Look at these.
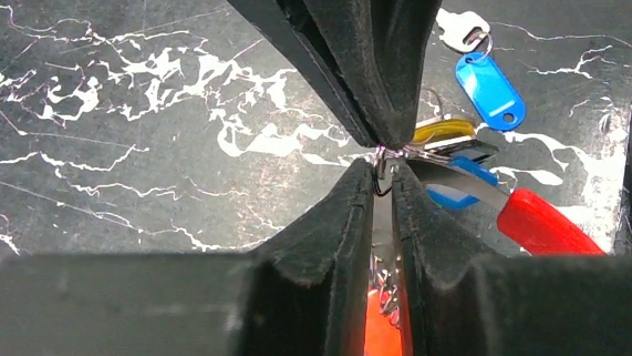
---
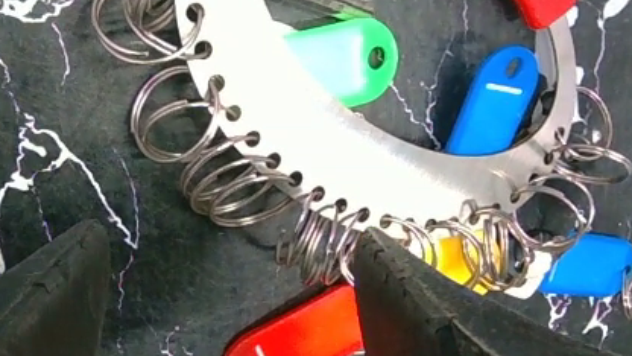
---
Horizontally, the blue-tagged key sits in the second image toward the right.
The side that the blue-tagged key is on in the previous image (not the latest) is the right.
